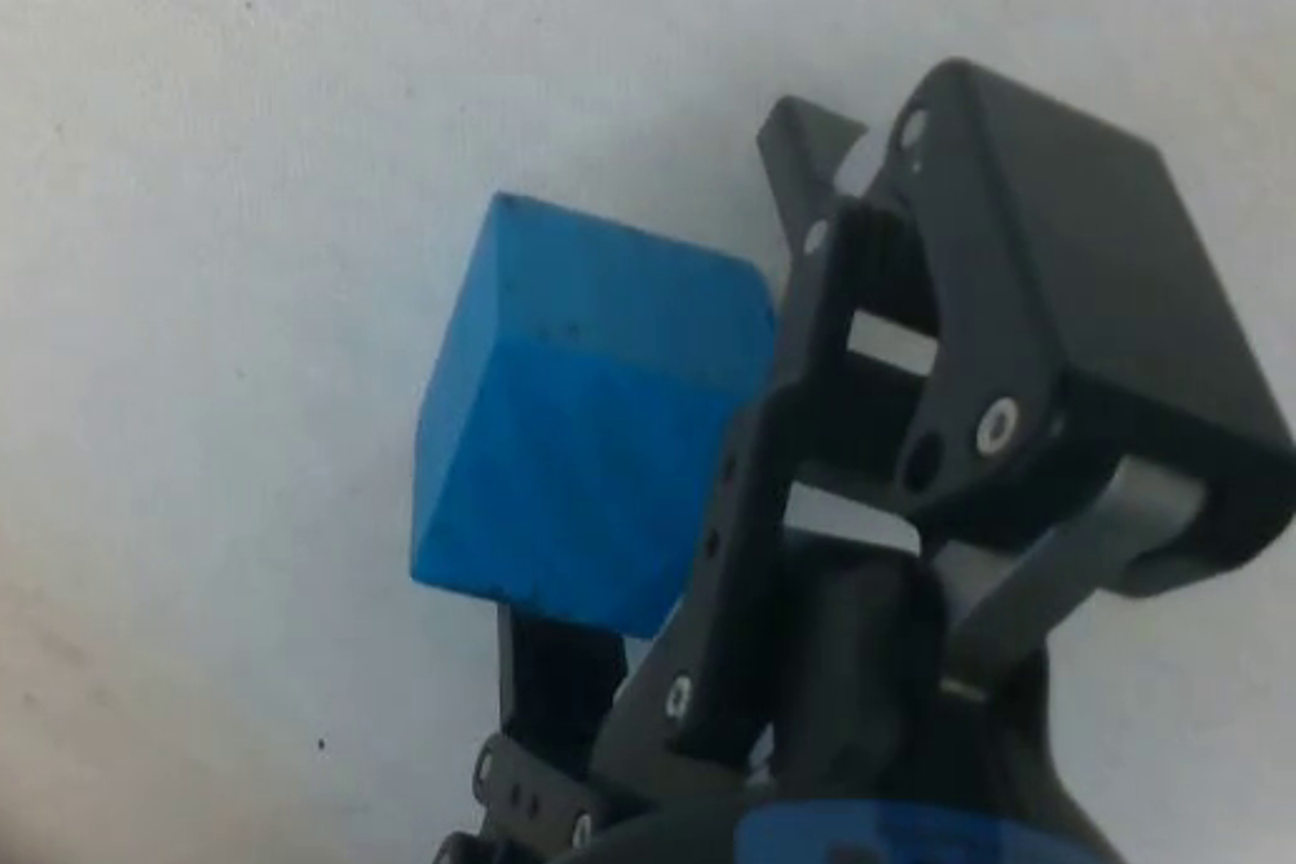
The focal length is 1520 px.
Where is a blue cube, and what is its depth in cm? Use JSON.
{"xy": [586, 415], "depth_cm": 22.8}
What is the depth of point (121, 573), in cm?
30.8
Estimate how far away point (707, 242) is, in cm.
26.4
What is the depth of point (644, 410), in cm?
22.8
